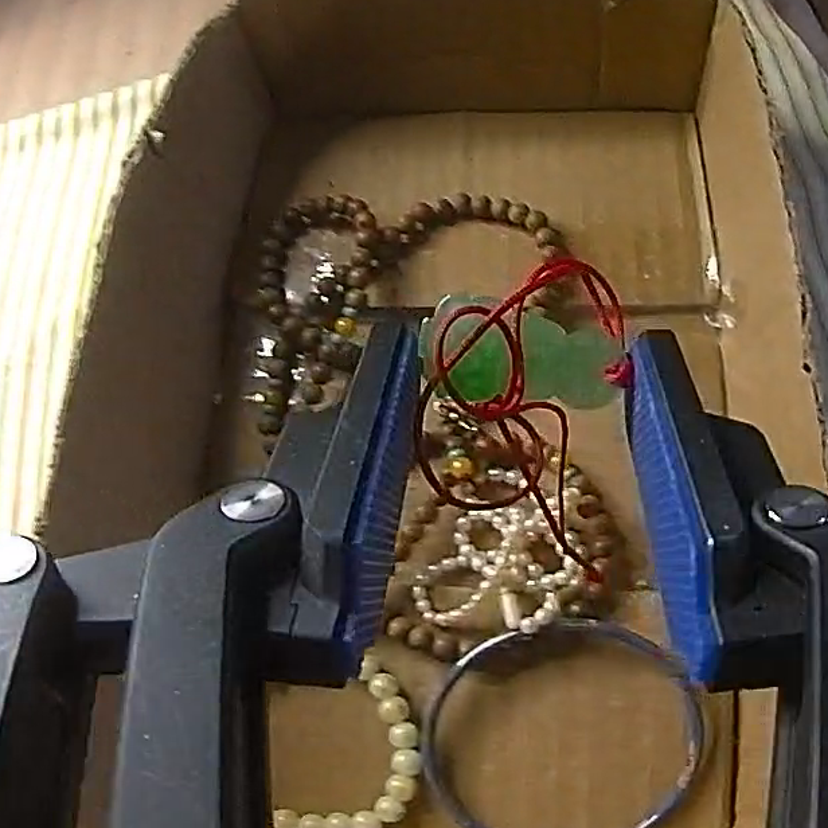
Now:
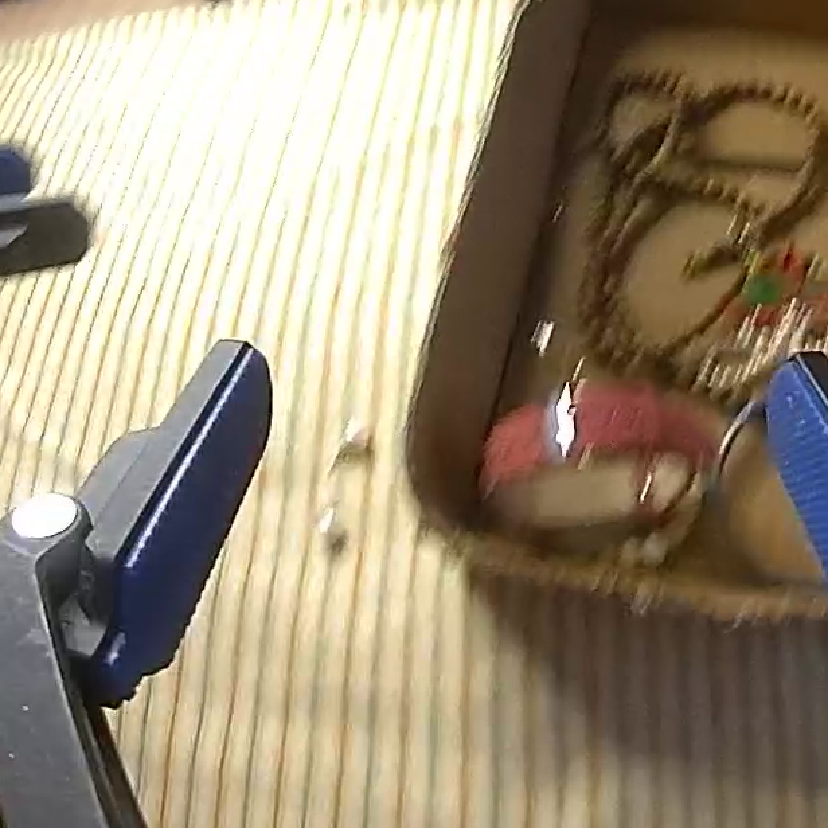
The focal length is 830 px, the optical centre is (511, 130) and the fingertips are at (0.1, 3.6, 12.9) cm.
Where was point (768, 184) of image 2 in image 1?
[489, 333]
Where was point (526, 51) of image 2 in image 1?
[143, 211]
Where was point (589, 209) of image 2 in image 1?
[260, 393]
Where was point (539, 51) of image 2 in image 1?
[171, 202]
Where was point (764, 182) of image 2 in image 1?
[483, 329]
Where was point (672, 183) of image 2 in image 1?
[365, 348]
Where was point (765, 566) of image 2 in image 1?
out of view
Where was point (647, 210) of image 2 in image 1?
[338, 387]
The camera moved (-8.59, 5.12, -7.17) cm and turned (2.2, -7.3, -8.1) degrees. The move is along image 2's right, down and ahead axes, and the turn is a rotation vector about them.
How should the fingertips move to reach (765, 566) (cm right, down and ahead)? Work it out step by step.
In image 1: out of view, so can't triangulate
Depth ≈ 22.1 cm
Right of the camera ≈ 7.8 cm
Down from the camera ≈ 13.4 cm
From the fingertips = (right, down, depth) - fingertips = (7.8, 13.4, 22.1) - (0.1, 3.6, 12.9) = (7.7, 9.8, 9.2) cm
Between the fingers? no
